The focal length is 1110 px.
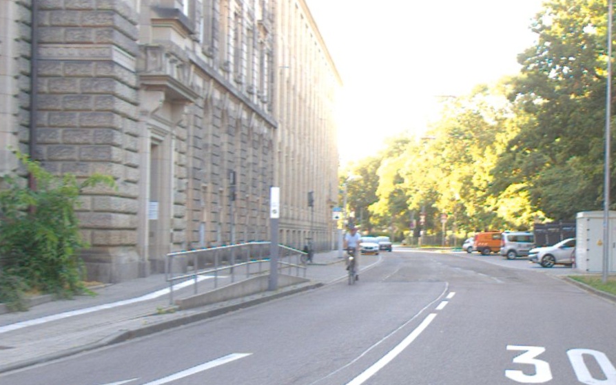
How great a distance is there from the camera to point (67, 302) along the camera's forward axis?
20.3 metres

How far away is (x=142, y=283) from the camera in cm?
2482

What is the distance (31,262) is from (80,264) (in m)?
2.84

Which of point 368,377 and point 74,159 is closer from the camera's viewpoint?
point 368,377

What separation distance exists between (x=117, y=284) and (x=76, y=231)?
134 inches

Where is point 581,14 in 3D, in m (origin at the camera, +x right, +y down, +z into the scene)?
(11.25, -6.99, 45.24)

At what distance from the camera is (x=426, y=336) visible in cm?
1611

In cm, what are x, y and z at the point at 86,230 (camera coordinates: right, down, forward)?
(-476, 78, 2428)

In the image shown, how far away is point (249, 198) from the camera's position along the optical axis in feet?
172

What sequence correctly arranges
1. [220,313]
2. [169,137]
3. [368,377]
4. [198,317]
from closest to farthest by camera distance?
[368,377] → [198,317] → [220,313] → [169,137]

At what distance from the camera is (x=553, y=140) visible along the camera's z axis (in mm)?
51521

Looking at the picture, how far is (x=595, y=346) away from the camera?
1530cm

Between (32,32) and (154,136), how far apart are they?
14.9ft

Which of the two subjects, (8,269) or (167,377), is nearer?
(167,377)

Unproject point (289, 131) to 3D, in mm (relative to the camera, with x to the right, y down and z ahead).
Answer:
(-1052, -3485, 66637)

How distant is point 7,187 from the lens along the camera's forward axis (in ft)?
71.0

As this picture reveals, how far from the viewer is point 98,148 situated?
24.3 meters

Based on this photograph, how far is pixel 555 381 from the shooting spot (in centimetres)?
1152

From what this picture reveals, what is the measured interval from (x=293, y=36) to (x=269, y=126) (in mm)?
13563

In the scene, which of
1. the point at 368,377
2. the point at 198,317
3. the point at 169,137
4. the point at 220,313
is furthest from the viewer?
the point at 169,137

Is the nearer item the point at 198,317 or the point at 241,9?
the point at 198,317

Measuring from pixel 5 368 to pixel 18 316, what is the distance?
544 cm

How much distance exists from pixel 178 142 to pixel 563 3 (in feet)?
66.3
